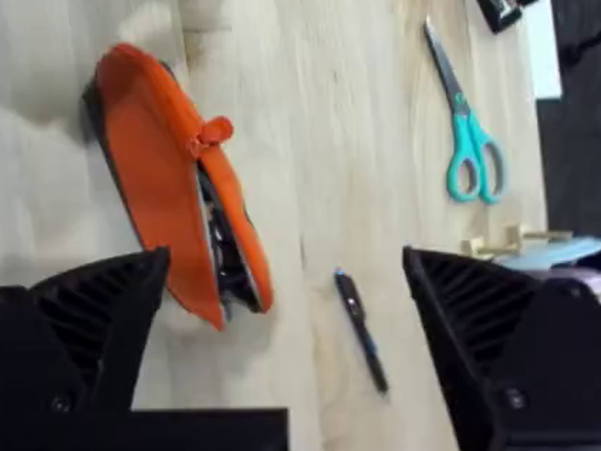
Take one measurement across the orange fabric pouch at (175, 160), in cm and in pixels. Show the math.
Real size ≈ 21.1 cm
Opposite edges: (126, 44), (235, 298)
Apparent size = sqrt((235 - 126)^2 + (298 - 44)^2) = 276 px
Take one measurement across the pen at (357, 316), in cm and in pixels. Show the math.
Real size ≈ 13.7 cm
Opposite edges: (340, 270), (386, 393)
Apparent size = sqrt((386 - 340)^2 + (393 - 270)^2) = 131 px
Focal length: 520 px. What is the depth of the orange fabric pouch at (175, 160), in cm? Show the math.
Depth = focal length * real size / apparent size = 520 * 21.1 / 276 = 39.8 cm
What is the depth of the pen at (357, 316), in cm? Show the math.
Depth = focal length * real size / apparent size = 520 * 13.7 / 131 = 54.4 cm
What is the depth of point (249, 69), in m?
0.481
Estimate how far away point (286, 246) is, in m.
0.490
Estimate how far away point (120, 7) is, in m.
0.440
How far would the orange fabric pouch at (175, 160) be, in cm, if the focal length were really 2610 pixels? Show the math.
Depth = focal length * real size / apparent size = 2610 * 21.1 / 276 = 199.5 cm
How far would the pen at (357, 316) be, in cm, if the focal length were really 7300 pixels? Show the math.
Depth = focal length * real size / apparent size = 7300 * 13.7 / 131 = 763.4 cm
